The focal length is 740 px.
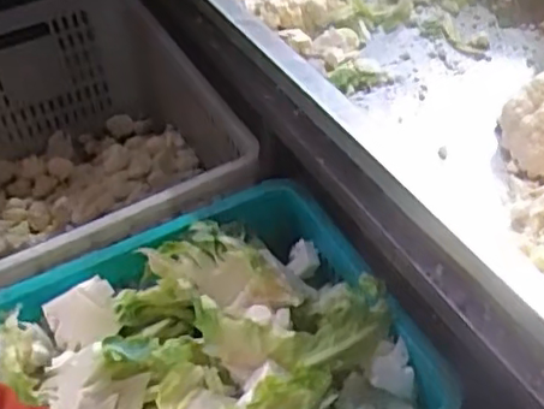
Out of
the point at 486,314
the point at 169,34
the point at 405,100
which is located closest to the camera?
the point at 486,314

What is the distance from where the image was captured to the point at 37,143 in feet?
4.227

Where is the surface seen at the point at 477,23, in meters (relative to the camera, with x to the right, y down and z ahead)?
(0.251, -0.221, 0.872)

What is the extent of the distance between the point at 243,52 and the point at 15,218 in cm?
53.1

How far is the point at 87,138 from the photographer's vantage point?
127.4cm

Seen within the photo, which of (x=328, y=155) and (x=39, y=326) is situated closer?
(x=328, y=155)

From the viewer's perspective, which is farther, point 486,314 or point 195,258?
point 195,258

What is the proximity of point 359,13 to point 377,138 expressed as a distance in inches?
9.52

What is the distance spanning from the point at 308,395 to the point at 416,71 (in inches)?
15.01

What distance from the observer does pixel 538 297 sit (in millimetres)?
540

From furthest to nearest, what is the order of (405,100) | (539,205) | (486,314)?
(405,100) > (539,205) > (486,314)

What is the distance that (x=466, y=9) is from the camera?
895 millimetres

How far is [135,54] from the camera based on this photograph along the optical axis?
120.0cm

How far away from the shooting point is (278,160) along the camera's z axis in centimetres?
86.2

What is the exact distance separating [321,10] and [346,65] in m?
0.095

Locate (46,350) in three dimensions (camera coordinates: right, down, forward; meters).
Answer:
(-0.216, 0.141, 0.752)

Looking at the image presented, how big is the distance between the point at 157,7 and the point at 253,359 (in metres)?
0.575

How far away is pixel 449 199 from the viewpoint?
0.640 meters

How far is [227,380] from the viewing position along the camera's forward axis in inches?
28.31

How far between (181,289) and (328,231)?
0.181m

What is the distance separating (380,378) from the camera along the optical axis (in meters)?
0.695

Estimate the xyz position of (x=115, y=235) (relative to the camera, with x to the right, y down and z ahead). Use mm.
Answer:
(-168, 33, 834)

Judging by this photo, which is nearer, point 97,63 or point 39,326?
point 39,326
